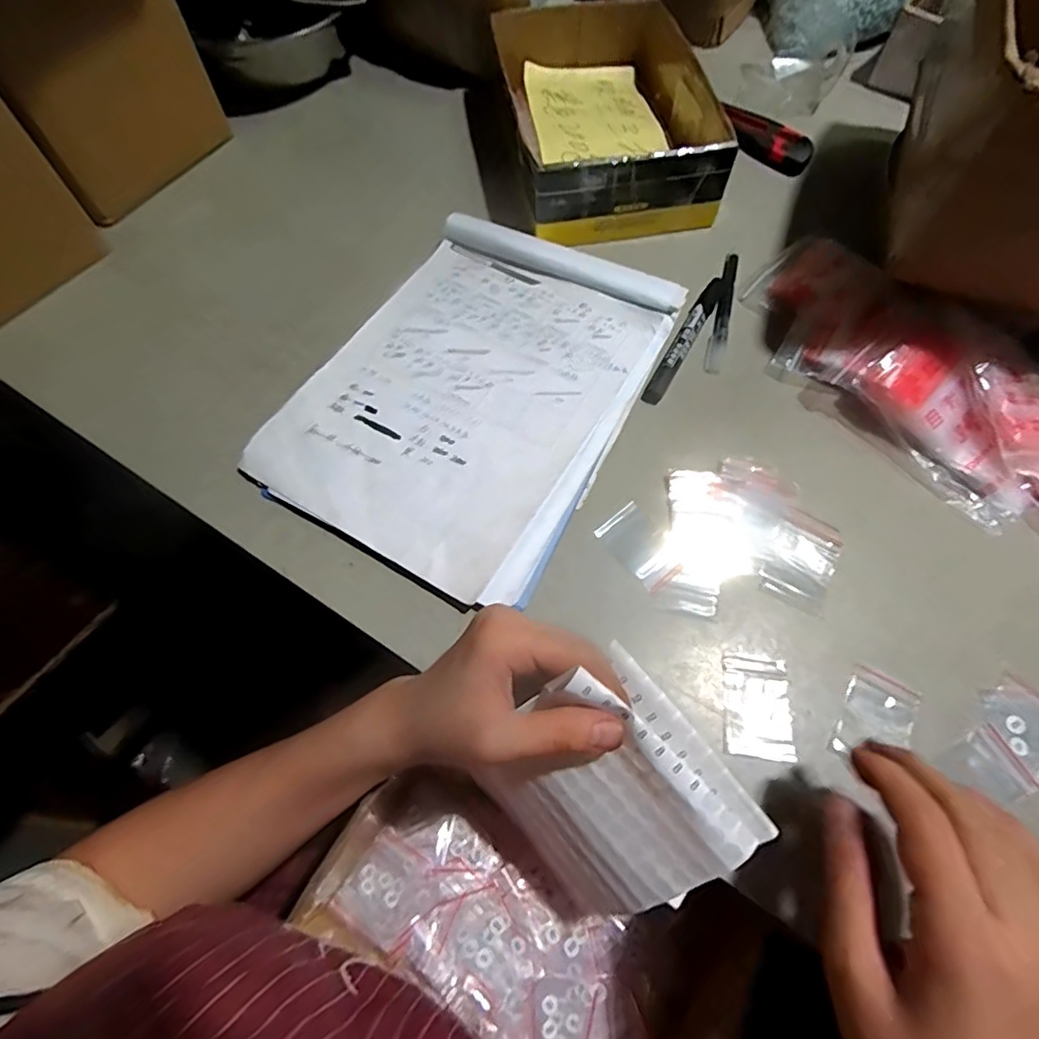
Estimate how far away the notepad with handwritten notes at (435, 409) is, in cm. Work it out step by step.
Endpoints: (557, 244), (386, 563)
Physical size ≈ 28.2 cm
Size in the image = √((557 − 386)² + (563 − 244)²) = 362 px
Focal length ≈ 570 px
Depth = focal length × physical size / size in the image = 570 × 28.2 / 362 = 44.4 cm
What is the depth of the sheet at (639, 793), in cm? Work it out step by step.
Endpoints: (559, 676), (729, 881)
Physical size ≈ 14.4 cm
Size in the image = √((729 − 559)² + (881 − 676)²) = 266 px
Depth = focal length × physical size / size in the image = 570 × 14.4 / 266 = 30.9 cm
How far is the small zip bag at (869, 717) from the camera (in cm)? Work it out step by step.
Endpoints: (869, 668), (842, 758)
Physical size ≈ 5.7 cm
Size in the image = √((869 − 842)² + (758 − 668)²) = 94 px
Depth = focal length × physical size / size in the image = 570 × 5.7 / 94 = 34.6 cm
